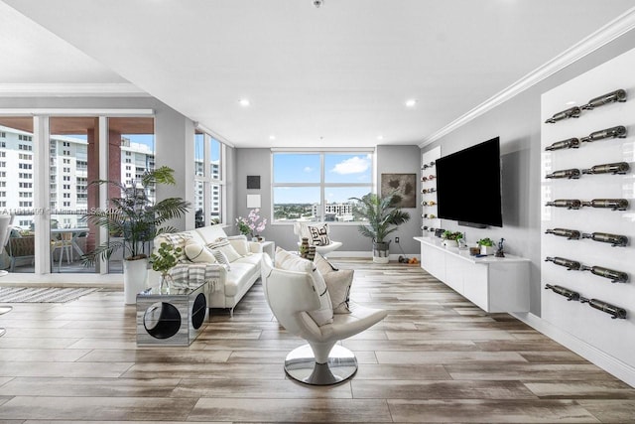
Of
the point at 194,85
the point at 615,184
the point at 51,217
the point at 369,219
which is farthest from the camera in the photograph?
the point at 369,219

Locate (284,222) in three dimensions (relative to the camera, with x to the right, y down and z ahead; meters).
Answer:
(-0.78, 0.25, 7.32)

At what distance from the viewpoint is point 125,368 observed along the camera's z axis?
2342mm

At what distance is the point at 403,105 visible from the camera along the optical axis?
4098 mm

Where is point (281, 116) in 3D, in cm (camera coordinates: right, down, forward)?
(-53, -140, 460)

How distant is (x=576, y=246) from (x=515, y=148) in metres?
1.33

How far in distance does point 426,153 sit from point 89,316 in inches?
239

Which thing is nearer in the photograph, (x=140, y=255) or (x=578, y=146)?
(x=578, y=146)

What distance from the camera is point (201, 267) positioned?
332 cm

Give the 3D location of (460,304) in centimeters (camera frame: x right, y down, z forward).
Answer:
(177, 114, 386)

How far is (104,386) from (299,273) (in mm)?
1582

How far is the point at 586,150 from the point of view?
2479 mm

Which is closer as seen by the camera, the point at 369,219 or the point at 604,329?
the point at 604,329

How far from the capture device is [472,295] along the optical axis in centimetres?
352

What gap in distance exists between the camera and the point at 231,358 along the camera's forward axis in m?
2.50

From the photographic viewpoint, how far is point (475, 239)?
4.34m

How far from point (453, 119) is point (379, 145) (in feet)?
7.20

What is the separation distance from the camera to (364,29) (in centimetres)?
229

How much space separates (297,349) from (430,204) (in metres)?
4.41

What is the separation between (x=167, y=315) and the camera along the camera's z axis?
117 inches

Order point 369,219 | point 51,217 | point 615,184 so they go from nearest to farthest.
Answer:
point 615,184
point 51,217
point 369,219

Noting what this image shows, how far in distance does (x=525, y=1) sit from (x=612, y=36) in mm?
910

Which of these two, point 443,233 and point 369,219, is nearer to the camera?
point 443,233
